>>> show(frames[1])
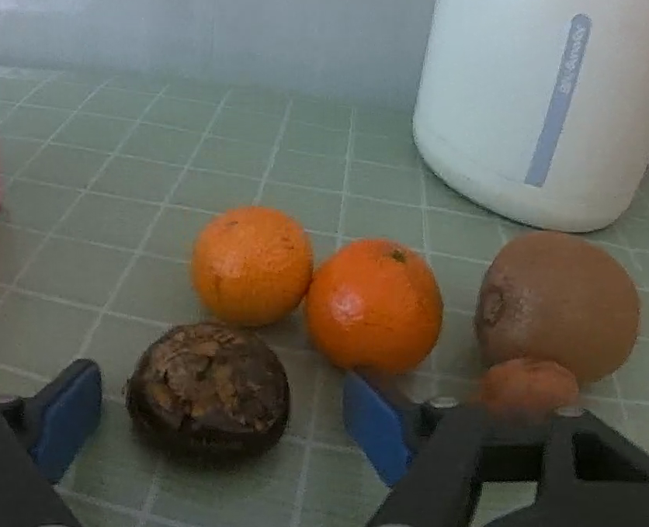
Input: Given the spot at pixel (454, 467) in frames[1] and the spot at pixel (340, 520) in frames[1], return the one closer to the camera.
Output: The spot at pixel (454, 467) in frames[1].
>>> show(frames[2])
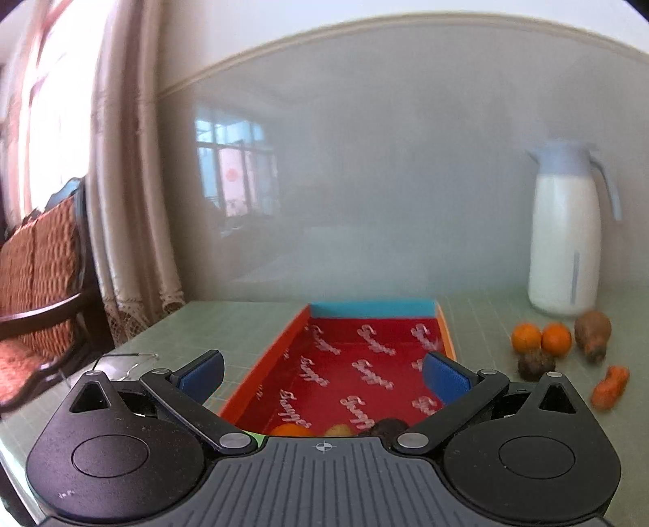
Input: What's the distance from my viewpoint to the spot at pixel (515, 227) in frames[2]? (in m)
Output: About 0.461m.
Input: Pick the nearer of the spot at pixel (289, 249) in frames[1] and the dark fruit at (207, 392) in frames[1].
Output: The dark fruit at (207, 392) in frames[1].
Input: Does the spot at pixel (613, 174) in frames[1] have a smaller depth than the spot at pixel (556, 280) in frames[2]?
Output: Yep.
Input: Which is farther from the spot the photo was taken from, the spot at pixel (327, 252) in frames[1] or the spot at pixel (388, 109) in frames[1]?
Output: The spot at pixel (388, 109) in frames[1].
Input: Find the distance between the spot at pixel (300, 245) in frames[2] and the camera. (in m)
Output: About 0.594m.
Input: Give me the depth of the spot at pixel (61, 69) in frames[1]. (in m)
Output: About 0.343m.
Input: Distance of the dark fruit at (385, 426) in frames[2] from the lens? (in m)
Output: About 0.199m.
